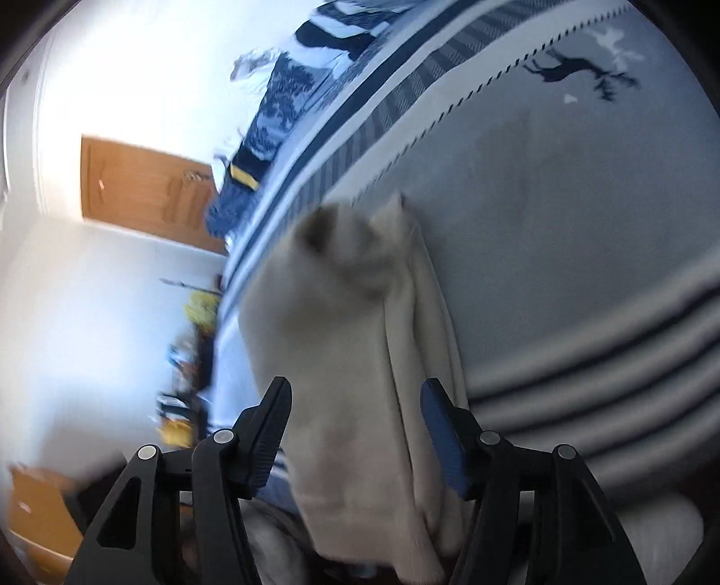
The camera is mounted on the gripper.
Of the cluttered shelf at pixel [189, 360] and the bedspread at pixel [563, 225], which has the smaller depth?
The bedspread
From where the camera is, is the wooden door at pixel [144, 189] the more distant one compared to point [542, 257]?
Yes
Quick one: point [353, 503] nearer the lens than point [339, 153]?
Yes
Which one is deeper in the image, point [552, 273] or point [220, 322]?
Point [220, 322]
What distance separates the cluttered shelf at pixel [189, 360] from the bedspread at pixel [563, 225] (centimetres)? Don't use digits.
Two hundred eight centimetres
